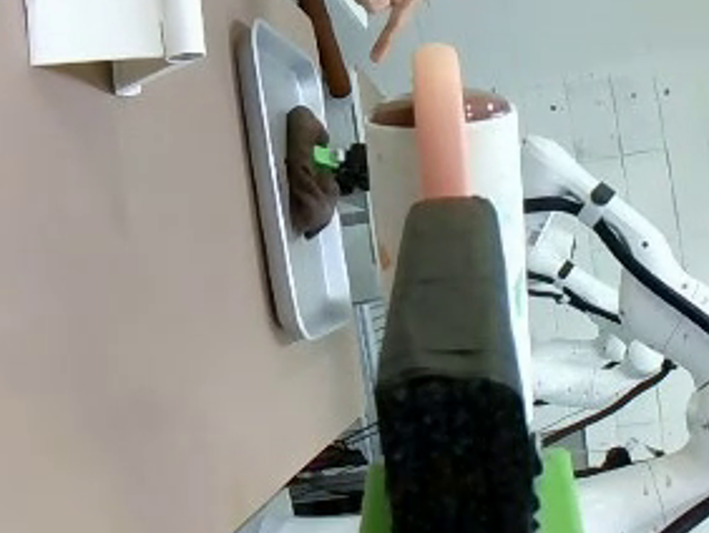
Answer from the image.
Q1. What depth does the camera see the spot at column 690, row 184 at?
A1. 367.3cm

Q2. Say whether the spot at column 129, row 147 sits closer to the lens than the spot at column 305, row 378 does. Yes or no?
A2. yes

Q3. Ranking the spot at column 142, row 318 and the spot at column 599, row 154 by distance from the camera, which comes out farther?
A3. the spot at column 599, row 154

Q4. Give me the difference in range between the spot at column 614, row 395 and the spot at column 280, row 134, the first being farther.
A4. 107.4cm

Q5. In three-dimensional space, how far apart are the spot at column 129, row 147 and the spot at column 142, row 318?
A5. 12.7cm

